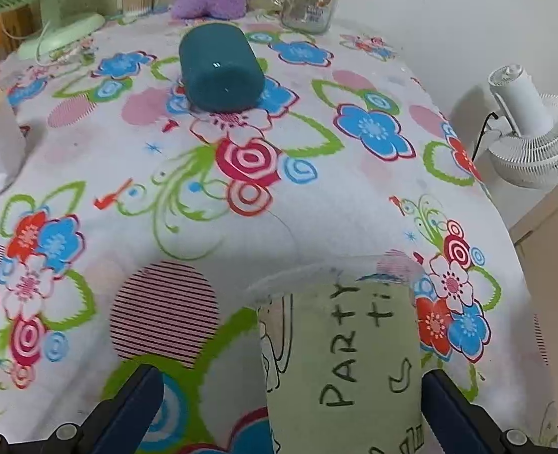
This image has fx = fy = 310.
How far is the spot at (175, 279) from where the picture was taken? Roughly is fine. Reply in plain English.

That's 0.16 meters.

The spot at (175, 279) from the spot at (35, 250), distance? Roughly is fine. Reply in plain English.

Roughly 0.10 meters in a straight line.

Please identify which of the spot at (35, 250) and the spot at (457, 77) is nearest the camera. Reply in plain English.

Closer: the spot at (35, 250)

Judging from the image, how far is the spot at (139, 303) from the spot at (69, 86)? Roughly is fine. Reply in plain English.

Just about 0.29 meters.

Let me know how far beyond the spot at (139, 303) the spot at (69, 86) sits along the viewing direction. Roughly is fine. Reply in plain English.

Depth difference is 0.12 meters.

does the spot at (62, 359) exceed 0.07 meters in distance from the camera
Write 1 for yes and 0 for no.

1

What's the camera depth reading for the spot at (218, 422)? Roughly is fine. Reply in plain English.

Around 0.12 meters.

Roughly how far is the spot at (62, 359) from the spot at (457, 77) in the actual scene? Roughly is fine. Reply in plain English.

Approximately 0.86 meters.

